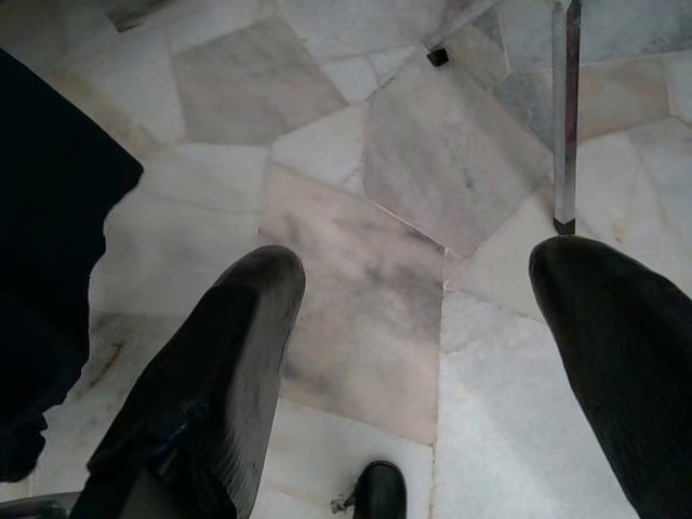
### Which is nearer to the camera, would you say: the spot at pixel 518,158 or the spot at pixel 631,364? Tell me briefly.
The spot at pixel 631,364 is the nearer one.

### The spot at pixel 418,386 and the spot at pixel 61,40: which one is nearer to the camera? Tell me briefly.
The spot at pixel 418,386 is closer.

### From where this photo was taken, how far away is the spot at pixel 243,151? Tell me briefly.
I'd say 78.2 cm.

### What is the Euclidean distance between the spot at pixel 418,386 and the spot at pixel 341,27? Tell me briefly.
My estimate is 65.9 cm.

